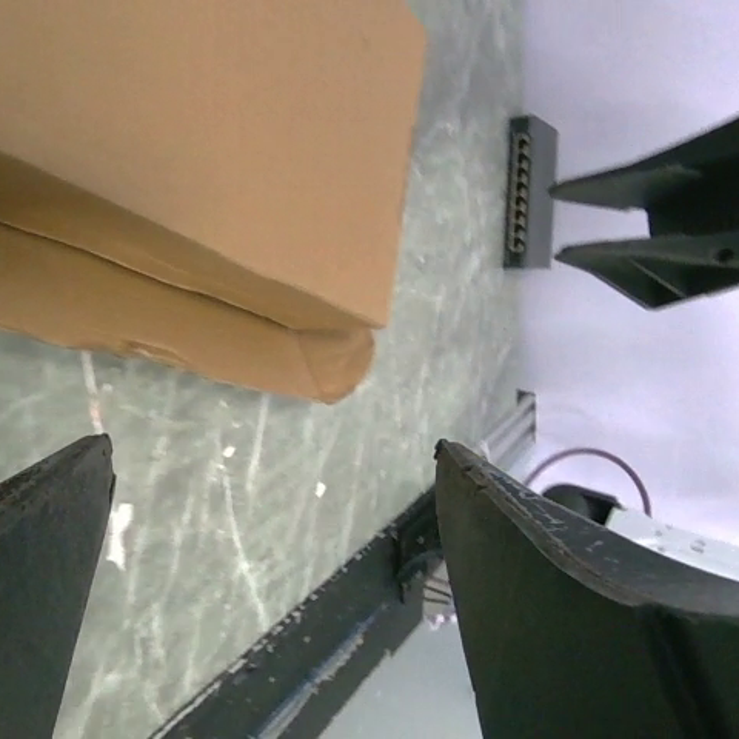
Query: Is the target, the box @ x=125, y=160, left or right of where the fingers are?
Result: Easy: left.
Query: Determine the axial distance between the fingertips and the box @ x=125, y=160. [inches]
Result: Around 4.6 in forward.
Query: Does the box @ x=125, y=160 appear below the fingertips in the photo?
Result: No.
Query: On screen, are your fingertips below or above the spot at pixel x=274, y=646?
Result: In the image, the fingertips are above the spot at pixel x=274, y=646.
